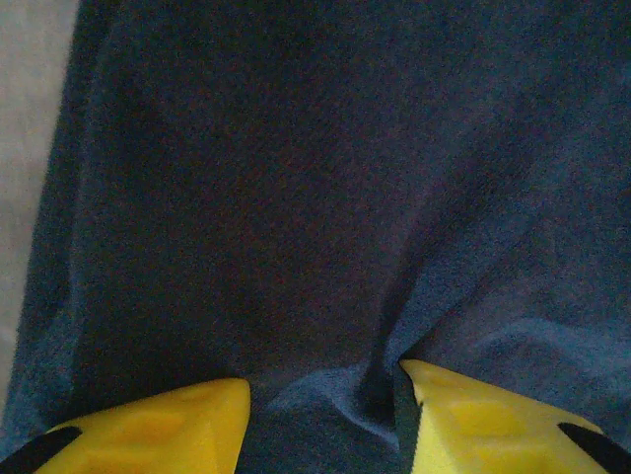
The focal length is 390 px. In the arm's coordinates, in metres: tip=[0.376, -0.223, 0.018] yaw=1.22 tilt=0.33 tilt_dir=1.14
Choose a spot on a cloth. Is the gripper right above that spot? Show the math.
Cloth: pixel (301, 195)
Where the gripper would land: (315, 381)
Gap right in the image ≈ -0.001 m
Gap up in the image ≈ 0.046 m
Image right, in the arm's axes = (cos(yaw), sin(yaw)) = (cos(1.22), sin(1.22)) = (0.344, 0.939)
Image up, in the arm's axes = (-sin(yaw), cos(yaw)) = (-0.939, 0.344)
Move = gap right · image right + gap up · image up = -0.001 · (0.344, 0.939) + 0.046 · (-0.939, 0.344) = (-0.044, 0.015) m
Target = tip + move = (0.376, -0.223) + (-0.044, 0.015) = (0.332, -0.208) m
Length of the move = √((-0.044)² + 0.015²) = 0.046 m
Lined up (within 0.02 m)? 0.046 ≥ 0.02, so no
